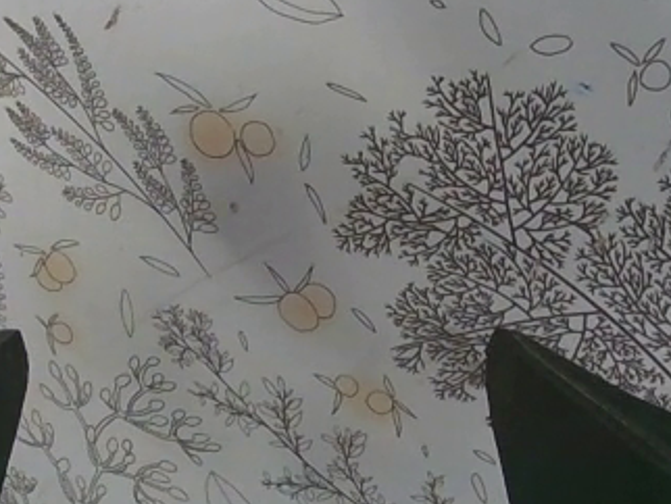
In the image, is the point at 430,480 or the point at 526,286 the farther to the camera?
the point at 430,480

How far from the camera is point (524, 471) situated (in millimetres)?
131

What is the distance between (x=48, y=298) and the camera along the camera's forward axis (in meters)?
0.218

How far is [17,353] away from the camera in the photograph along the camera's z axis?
0.140 m

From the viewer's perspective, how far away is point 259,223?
193 millimetres

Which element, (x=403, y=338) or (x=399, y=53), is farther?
(x=403, y=338)

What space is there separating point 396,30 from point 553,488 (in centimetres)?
9.4

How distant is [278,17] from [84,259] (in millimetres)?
83

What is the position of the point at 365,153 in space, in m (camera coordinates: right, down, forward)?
(0.006, -0.022, 0.179)

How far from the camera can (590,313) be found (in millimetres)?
183

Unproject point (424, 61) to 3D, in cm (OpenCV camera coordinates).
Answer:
(1.8, -3.9, 16.9)

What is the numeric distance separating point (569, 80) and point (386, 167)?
0.041 meters

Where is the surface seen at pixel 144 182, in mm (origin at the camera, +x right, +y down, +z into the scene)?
(-46, -17, 196)

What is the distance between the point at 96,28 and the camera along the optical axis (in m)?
0.182

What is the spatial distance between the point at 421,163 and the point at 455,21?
3.0 centimetres

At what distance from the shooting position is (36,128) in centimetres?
19.6

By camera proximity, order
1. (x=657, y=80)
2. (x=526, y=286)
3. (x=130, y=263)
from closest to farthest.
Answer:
1. (x=657, y=80)
2. (x=526, y=286)
3. (x=130, y=263)

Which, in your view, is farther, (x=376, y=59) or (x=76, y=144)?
(x=76, y=144)

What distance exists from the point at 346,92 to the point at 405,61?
1.4cm

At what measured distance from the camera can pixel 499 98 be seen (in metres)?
0.169

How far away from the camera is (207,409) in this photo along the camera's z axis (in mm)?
220

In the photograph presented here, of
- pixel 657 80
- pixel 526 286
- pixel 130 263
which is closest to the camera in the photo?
pixel 657 80

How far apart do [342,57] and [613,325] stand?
82 millimetres
